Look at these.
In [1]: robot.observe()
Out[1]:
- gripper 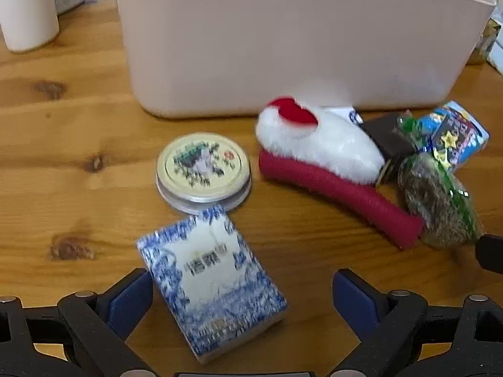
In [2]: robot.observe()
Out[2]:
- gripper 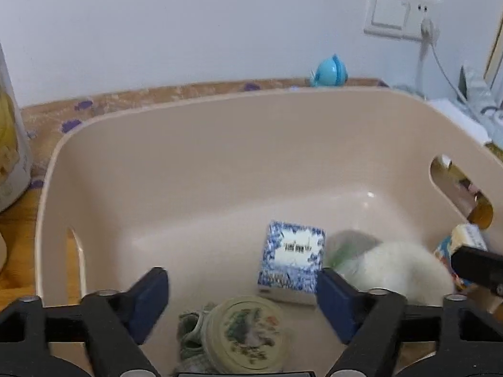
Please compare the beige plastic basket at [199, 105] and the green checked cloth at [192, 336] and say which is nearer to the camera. the green checked cloth
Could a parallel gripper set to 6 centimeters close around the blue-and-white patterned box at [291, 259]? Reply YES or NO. YES
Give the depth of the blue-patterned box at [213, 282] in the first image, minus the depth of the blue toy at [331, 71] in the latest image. -32.1 centimeters
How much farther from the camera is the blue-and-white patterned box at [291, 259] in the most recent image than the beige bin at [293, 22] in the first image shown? 7.7 centimeters
